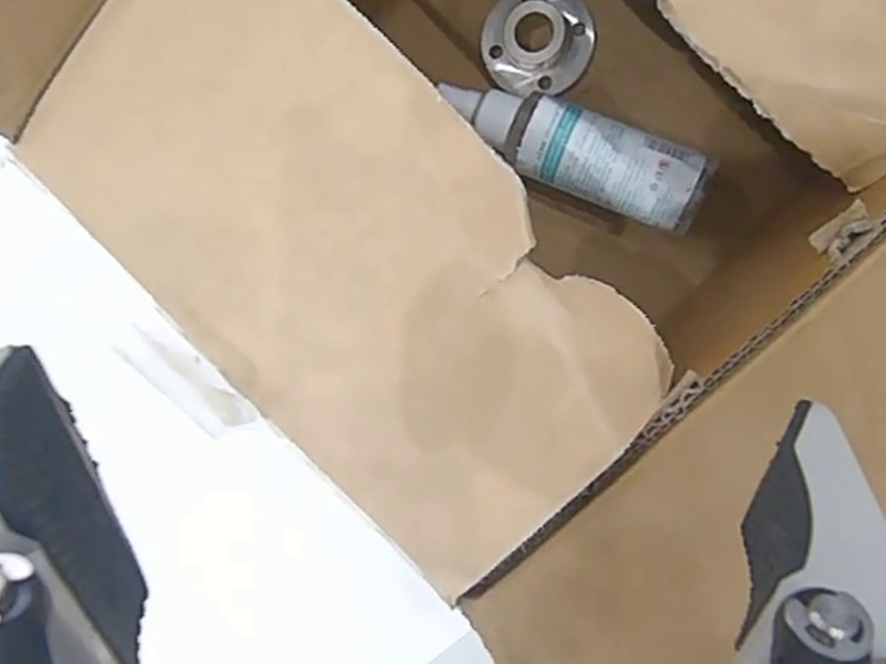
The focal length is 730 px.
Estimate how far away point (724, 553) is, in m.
0.21
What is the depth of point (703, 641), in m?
0.21
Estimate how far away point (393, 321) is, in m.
0.24
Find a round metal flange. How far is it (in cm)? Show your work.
Location: (541, 34)
Opposite edges: (481, 40), (594, 40)
Span in the image = 594 - 481 = 113 px
Real span ≈ 5.7 cm
Distance = focal length · real span / span in the image = 730 · 5.7 / 113 = 36.8 cm
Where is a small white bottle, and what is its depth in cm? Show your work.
Location: (567, 147)
Opposite edges: (552, 187), (582, 108)
Span in the image = √((582 - 552)² + (187 - 108)²) = 85 px
Real span ≈ 3.8 cm
Distance = focal length · real span / span in the image = 730 · 3.8 / 85 = 32.6 cm
